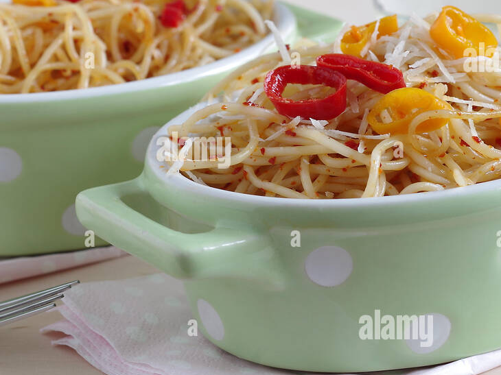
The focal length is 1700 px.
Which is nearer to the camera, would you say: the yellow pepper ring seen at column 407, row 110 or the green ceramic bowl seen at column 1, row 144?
the yellow pepper ring
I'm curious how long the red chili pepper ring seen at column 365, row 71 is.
approximately 2.6 centimeters
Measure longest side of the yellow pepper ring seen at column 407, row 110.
approximately 2.3 centimeters
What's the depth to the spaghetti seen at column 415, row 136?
approximately 46.4 centimeters
